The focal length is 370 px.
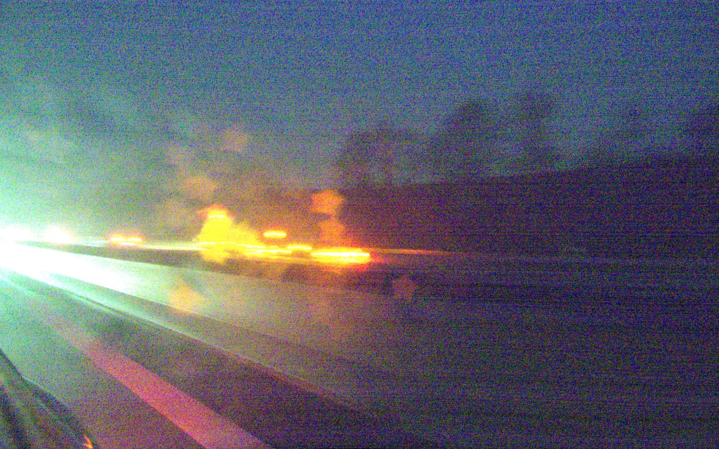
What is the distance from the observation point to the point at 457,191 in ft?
115

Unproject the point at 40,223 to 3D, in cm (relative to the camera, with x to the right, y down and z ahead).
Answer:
(-359, 0, 429)

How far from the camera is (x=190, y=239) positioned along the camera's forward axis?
62271mm

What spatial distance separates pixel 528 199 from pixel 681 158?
10.6 m

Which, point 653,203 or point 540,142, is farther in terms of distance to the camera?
point 540,142

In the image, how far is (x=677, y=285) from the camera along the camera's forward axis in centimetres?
342

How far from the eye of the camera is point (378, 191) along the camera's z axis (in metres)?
44.3

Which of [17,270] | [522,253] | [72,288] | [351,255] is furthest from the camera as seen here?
[522,253]

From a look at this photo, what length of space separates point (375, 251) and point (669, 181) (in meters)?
22.2

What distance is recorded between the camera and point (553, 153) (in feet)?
106

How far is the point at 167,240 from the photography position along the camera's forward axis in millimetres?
67939

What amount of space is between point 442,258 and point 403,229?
8.05 meters

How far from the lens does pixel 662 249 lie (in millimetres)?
22394

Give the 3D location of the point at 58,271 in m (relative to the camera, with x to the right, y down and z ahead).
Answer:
(-8.46, 1.35, 10.69)

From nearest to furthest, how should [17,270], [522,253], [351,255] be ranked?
[17,270], [351,255], [522,253]

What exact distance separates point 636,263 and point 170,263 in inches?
887

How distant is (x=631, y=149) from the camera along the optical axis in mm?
26538

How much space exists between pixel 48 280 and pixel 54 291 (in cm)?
180

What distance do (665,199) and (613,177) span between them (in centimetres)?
460

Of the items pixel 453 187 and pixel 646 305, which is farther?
pixel 453 187

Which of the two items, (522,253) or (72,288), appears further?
(522,253)

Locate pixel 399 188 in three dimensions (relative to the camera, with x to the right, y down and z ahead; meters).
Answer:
(5.14, -3.85, 42.34)

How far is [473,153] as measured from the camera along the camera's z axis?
35425 mm
